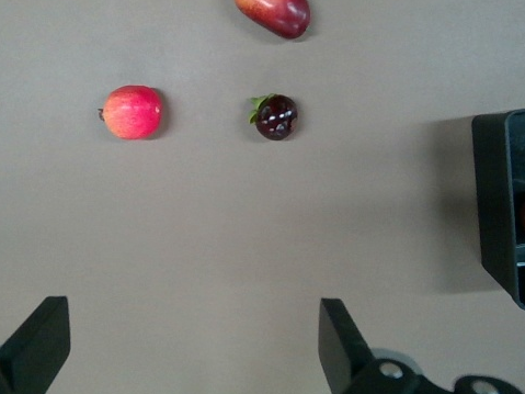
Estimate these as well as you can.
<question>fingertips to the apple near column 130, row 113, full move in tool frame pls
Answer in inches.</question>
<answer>Left 4.3 inches, up 3.4 inches, forward 16.1 inches.</answer>
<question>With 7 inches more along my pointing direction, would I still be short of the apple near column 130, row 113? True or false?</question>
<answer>True.</answer>
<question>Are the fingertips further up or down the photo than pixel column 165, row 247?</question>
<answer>Down.</answer>
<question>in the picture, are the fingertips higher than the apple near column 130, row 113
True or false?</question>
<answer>False.</answer>
